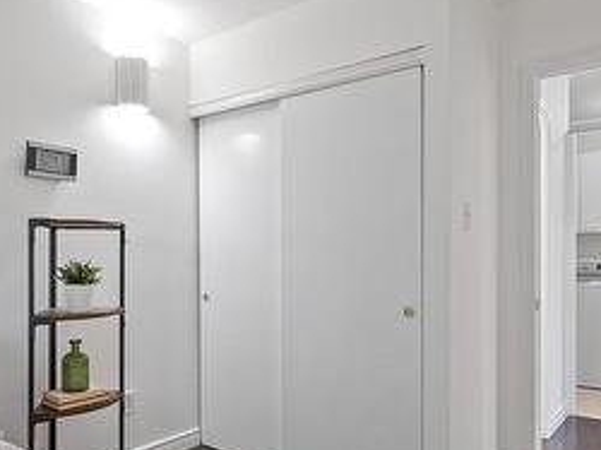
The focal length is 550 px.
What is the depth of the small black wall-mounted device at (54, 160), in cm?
248.9
